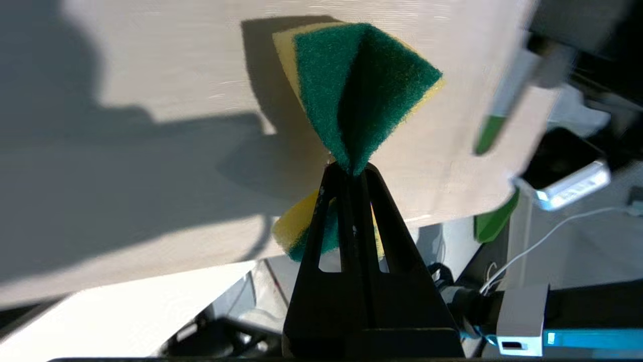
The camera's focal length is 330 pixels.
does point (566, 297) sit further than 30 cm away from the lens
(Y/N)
Y
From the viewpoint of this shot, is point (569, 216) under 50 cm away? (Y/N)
N
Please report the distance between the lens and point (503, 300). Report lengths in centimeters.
around 49.3 cm
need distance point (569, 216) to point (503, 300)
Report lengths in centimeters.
around 63.1 cm
